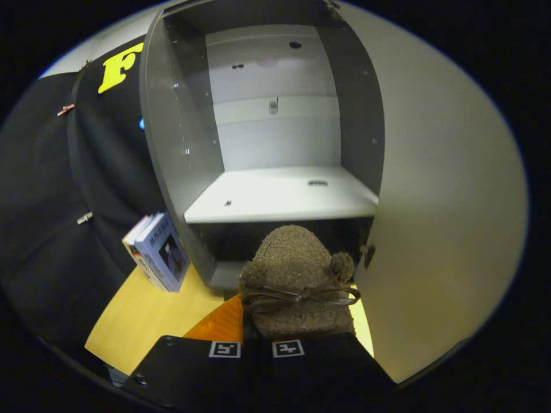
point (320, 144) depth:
19in
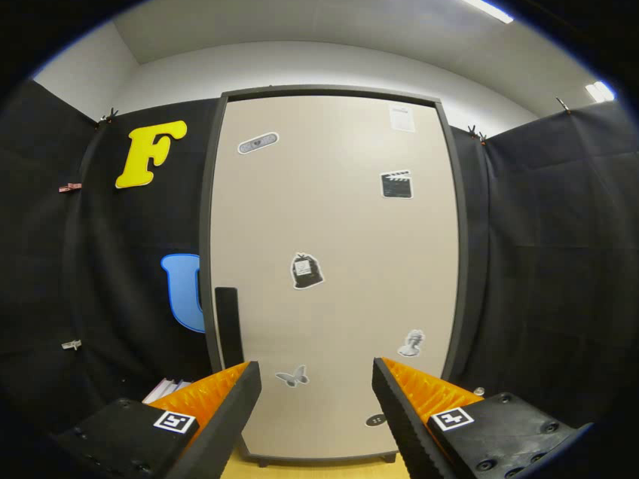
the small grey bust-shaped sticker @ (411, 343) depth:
13in
